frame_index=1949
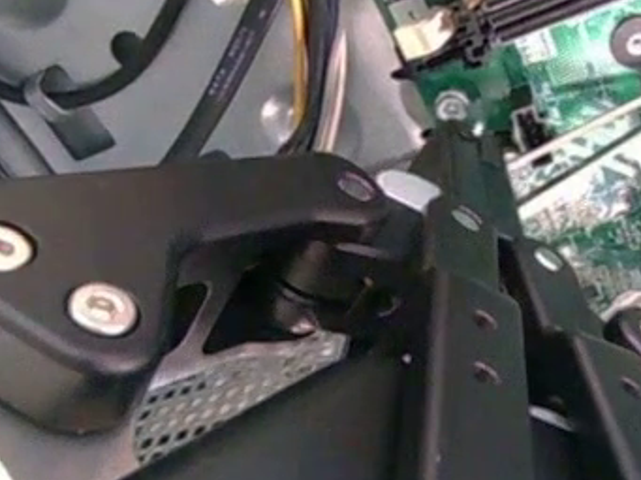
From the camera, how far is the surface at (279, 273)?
11.2 cm
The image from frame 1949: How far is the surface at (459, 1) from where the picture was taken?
14.6 cm
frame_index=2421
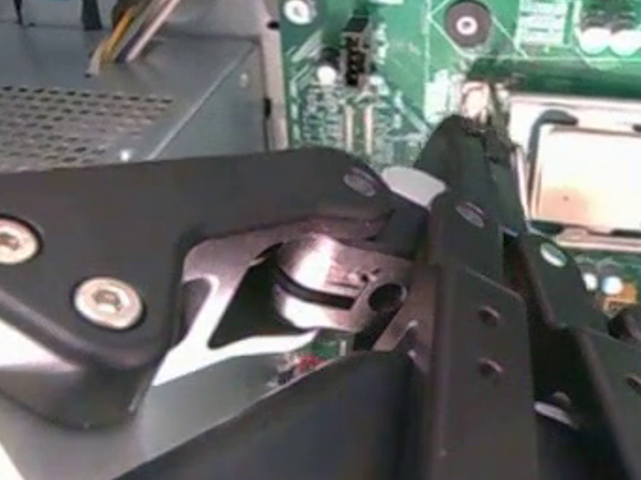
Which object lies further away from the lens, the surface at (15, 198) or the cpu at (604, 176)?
The cpu at (604, 176)
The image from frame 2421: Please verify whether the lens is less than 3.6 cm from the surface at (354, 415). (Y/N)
N
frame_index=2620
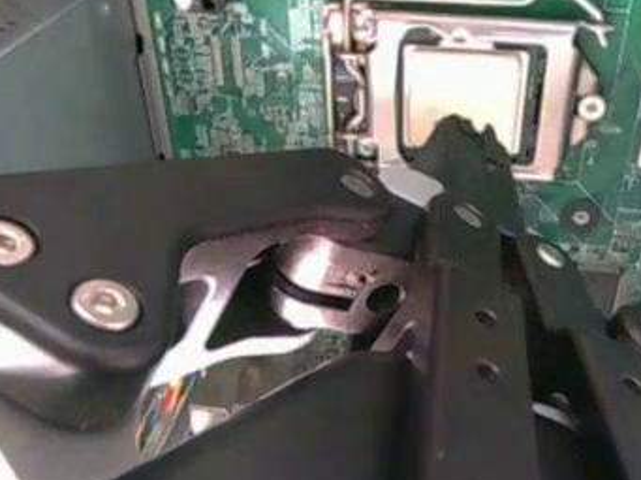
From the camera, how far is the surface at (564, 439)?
8.9 cm
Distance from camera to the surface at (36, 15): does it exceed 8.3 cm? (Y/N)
Y
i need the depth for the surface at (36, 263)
7.6 cm
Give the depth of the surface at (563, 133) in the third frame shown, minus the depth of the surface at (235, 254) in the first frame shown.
9.9 cm
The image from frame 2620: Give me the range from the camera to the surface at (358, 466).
7.5 cm
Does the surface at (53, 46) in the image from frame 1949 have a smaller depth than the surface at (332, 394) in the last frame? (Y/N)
N
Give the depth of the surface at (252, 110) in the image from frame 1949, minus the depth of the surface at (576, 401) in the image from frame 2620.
10.6 cm
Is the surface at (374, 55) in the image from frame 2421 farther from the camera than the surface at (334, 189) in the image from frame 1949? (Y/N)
Y
